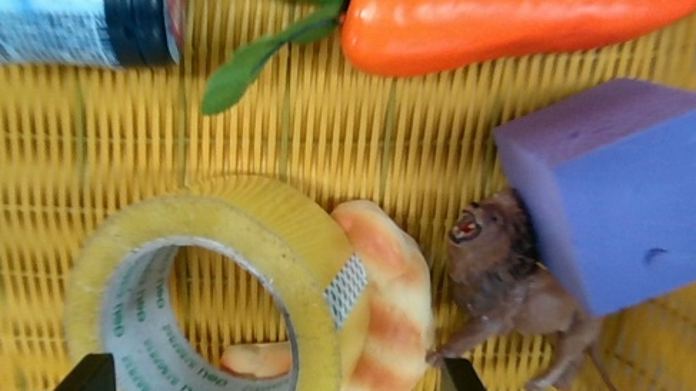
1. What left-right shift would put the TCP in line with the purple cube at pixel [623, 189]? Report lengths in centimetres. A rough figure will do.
11 right
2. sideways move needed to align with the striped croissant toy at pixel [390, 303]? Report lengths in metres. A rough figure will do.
0.04 right
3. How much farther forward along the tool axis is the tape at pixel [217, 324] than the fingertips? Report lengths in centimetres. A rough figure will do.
11
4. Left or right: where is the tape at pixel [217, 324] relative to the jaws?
left
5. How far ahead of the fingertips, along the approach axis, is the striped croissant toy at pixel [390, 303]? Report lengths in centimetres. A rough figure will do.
7
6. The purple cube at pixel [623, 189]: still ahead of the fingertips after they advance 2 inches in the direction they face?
No
